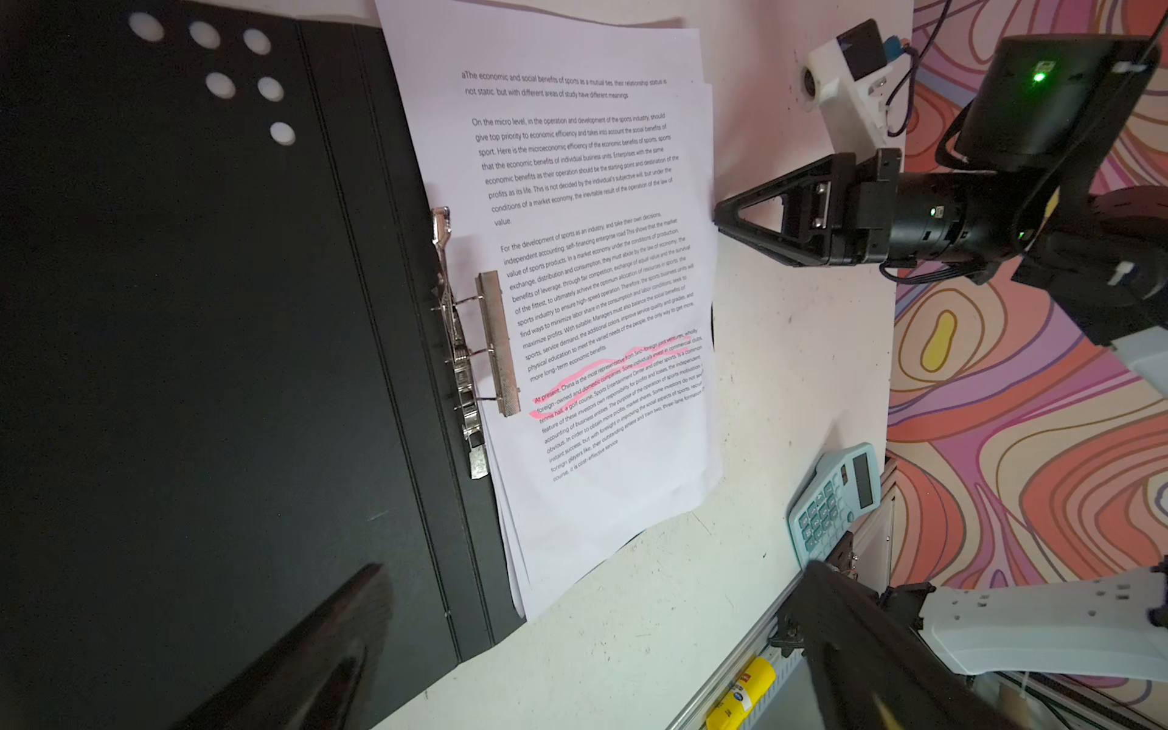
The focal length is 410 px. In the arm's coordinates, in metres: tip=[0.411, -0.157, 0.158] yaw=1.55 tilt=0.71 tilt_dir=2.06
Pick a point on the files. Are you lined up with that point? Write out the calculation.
Files: pixel (569, 303)
Spot straight below the gripper: (410, 434)
Gap right in the picture: about 0.097 m
Gap up in the picture: about 0.060 m
Picture right, in the arm's axes = (cos(yaw), sin(yaw)) = (cos(1.55), sin(1.55)) = (0.021, 1.000)
Picture up, in the arm's axes = (-sin(yaw), cos(yaw)) = (-1.000, 0.021)
Move = gap right * picture right + gap up * picture up = 0.097 * (0.021, 1.000) + 0.060 * (-1.000, 0.021) = (-0.058, 0.098) m
New position = tip + move = (0.411, -0.157) + (-0.058, 0.098) = (0.353, -0.059) m
Length of the move = sqrt((-0.058)^2 + 0.098^2) = 0.114 m
Lined up (within 0.02 m)? 0.114 >= 0.02, so no
